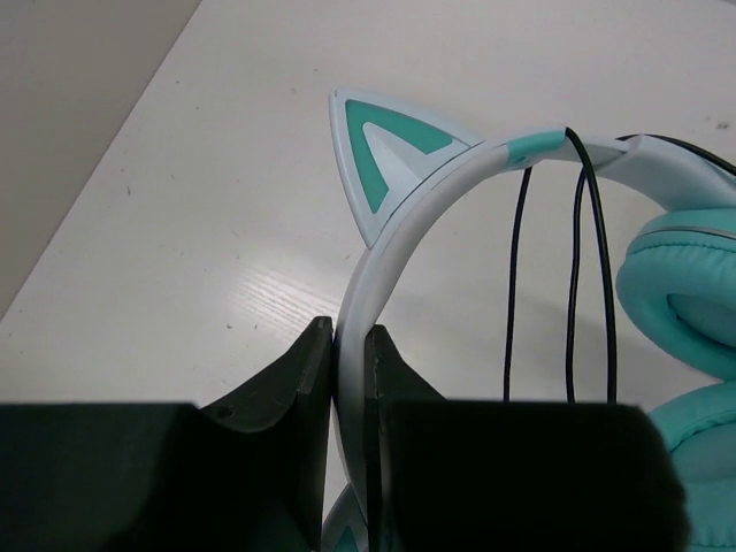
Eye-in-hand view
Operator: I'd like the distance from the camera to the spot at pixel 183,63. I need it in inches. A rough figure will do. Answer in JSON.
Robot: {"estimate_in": 20}
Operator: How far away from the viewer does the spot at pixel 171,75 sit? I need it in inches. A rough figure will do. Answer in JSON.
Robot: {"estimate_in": 20}
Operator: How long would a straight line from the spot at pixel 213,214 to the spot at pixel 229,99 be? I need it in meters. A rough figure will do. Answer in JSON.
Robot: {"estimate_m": 0.13}
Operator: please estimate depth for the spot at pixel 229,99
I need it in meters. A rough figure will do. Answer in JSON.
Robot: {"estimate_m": 0.49}
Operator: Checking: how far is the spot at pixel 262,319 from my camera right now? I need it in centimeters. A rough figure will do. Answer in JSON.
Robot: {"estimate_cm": 43}
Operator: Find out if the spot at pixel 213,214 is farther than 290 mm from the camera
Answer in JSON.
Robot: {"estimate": true}
